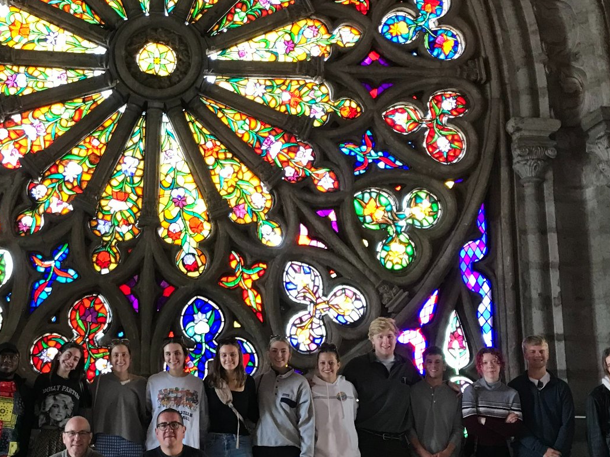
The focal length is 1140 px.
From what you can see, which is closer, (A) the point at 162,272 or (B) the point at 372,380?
(B) the point at 372,380

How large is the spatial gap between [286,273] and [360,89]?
6.22ft

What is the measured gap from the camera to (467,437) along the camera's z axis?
22.6 feet

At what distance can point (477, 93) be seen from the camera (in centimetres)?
1067

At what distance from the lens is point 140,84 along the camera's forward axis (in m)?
10.4

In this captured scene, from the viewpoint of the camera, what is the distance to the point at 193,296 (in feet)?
32.7

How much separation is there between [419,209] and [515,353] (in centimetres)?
158

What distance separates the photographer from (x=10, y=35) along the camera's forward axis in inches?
407

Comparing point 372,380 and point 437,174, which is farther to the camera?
point 437,174

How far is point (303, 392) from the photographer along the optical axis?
21.5 feet

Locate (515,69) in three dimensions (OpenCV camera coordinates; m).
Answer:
(1.90, -1.44, 10.44)

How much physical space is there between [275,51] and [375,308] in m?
2.66

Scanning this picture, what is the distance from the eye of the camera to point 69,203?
32.9ft

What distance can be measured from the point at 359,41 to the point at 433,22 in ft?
2.52

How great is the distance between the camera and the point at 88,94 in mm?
10370

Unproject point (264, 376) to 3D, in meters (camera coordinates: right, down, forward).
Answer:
(-0.24, 0.87, 6.76)

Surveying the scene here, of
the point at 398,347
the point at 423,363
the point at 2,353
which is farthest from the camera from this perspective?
the point at 398,347

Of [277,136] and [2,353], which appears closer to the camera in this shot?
[2,353]

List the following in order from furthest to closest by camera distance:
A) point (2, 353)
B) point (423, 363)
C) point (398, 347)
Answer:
point (398, 347) > point (423, 363) > point (2, 353)

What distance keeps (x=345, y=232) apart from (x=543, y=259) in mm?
1721

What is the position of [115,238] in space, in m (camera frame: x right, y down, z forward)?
(-1.69, 0.09, 10.04)

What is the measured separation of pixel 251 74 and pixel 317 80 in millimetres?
619

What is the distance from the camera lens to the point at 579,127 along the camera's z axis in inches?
409
